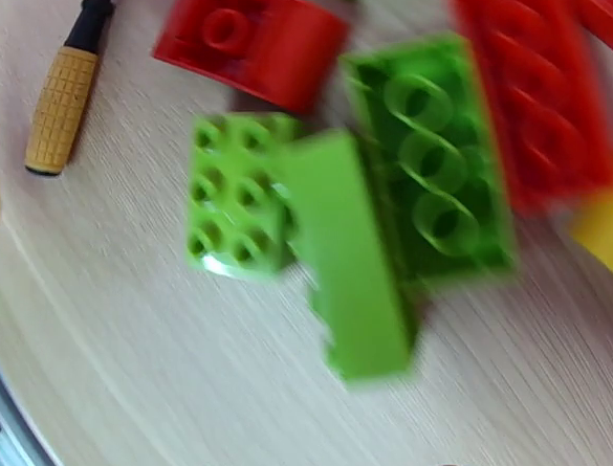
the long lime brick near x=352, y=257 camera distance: 0.107 metres
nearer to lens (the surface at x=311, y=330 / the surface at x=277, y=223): the surface at x=277, y=223
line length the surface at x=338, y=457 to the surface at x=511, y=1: 0.161 metres
